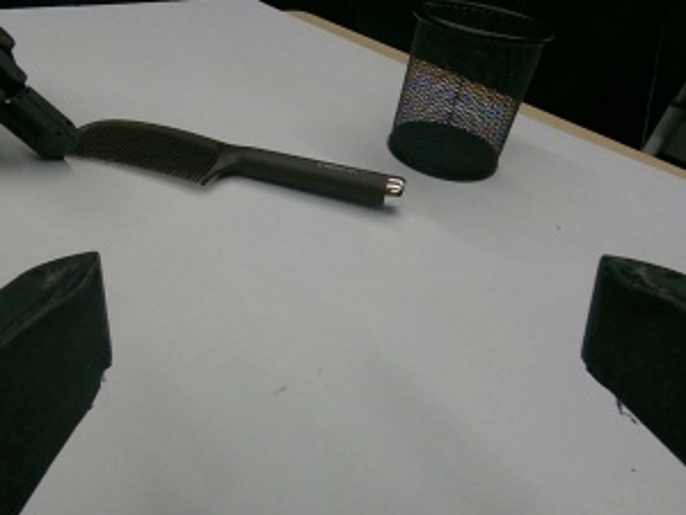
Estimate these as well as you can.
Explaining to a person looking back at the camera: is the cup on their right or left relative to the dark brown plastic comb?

Left

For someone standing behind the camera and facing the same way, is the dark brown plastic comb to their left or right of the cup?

Left

